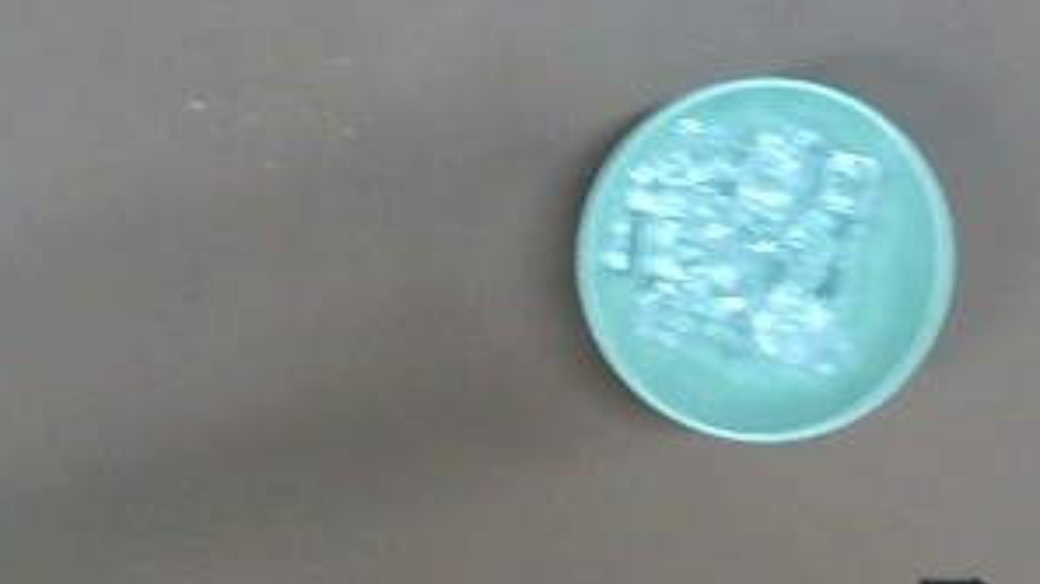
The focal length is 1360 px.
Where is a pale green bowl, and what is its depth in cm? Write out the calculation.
Pixel: (894, 302)
Edges: (636, 130), (896, 389)
Apparent size = √((896 - 636)² + (389 - 130)²) = 367 px
Real size ≈ 13.7 cm
Distance = focal length × real size / apparent size = 1360 × 13.7 / 367 = 50.8 cm
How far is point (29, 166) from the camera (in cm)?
54.1
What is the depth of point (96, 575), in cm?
55.8
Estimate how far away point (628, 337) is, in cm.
51.7
